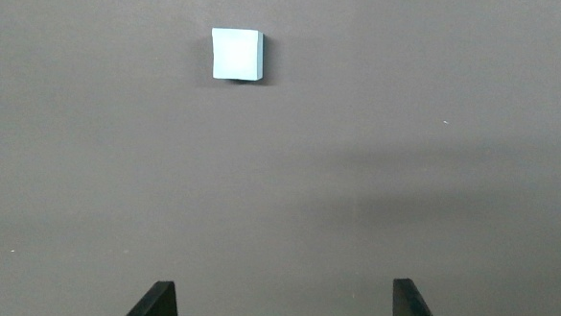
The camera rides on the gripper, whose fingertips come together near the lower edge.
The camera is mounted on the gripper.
Q1. how much left or right till im lined up with the blue block seen at (237, 56)
I need it in centimeters. Tell me briefly.
A1. 8 cm left, approximately.

Q2. In the end effector frame, what up/down move lines me up with the blue block seen at (237, 56) in centimeters? Tell me briefly.
A2. Should be 17 cm up.

Q3. Robot, how far forward along the gripper's pointing direction is the blue block seen at (237, 56) from your fingertips in centimeters? Tell me briefly.
A3. The blue block seen at (237, 56): 33 cm.

